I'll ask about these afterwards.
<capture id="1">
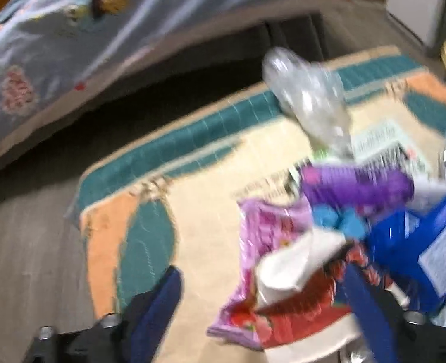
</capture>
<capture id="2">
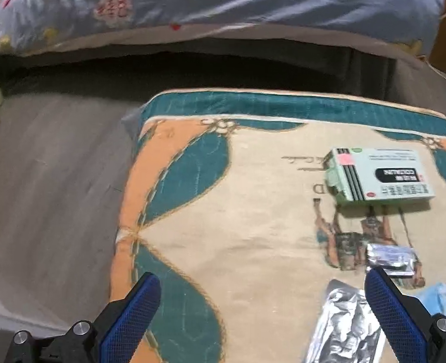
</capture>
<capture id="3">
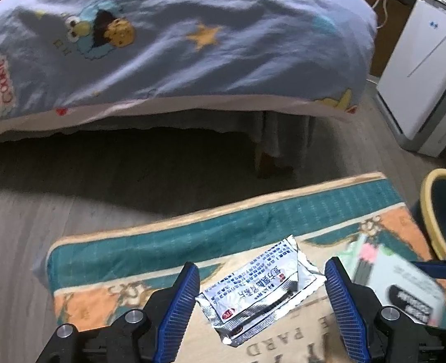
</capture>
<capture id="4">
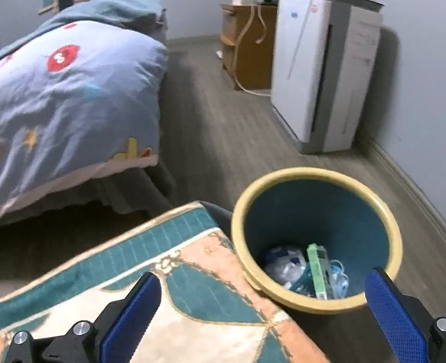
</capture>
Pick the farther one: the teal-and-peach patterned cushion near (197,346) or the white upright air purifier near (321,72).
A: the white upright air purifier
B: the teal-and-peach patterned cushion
A
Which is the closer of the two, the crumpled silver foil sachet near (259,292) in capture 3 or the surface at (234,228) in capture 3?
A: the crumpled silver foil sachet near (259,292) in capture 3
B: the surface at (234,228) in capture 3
A
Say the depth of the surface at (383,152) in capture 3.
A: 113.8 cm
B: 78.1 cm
B
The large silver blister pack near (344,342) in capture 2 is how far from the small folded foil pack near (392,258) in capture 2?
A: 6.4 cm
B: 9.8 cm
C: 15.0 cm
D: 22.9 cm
B
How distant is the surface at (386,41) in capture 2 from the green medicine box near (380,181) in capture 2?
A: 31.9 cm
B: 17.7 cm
A
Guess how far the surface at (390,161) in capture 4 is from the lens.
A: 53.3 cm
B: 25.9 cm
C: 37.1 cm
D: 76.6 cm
D
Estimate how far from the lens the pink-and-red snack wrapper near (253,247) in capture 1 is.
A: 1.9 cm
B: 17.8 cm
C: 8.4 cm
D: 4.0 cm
B
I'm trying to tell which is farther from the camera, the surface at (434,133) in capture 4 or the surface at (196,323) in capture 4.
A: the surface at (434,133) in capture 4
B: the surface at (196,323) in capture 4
A
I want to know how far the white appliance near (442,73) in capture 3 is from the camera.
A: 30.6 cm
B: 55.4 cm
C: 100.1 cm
B
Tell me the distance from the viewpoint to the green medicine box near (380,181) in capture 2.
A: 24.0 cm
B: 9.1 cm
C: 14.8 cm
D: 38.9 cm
A
